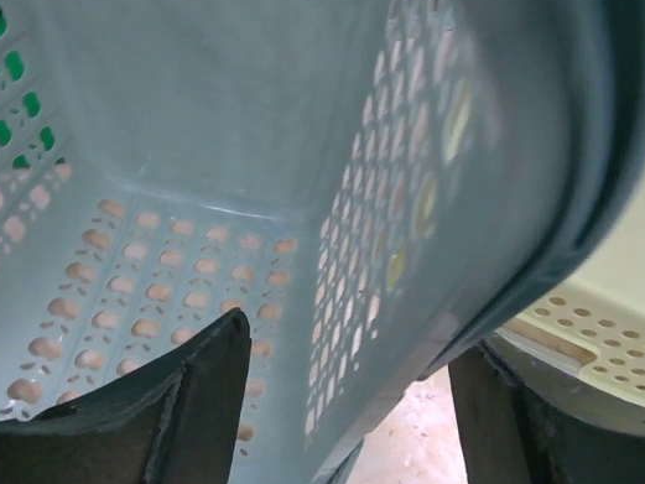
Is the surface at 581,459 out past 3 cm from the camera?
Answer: yes
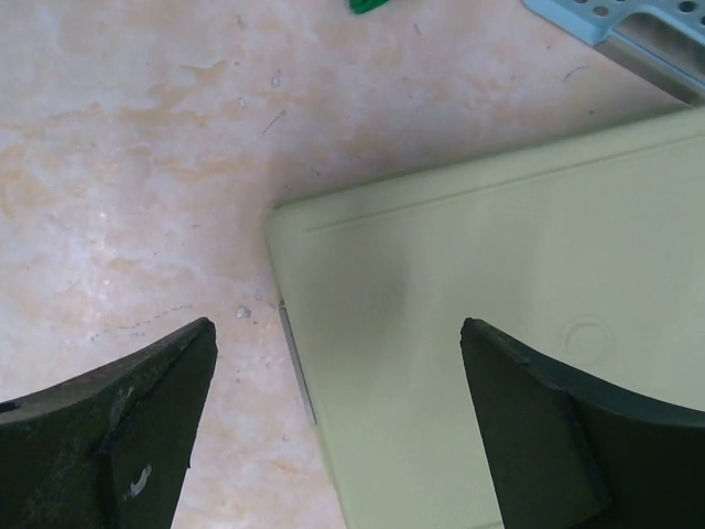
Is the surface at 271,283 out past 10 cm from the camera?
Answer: yes
